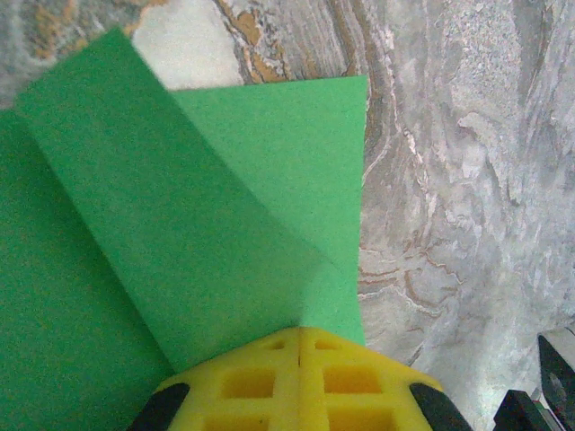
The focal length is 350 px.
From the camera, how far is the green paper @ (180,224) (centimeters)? 6.1
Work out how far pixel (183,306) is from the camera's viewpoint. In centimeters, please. 6.6
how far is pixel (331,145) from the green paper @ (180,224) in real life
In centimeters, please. 4.1
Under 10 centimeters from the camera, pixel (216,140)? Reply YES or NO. YES.
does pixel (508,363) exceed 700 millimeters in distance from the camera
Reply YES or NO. NO.
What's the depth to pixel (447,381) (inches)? 7.9
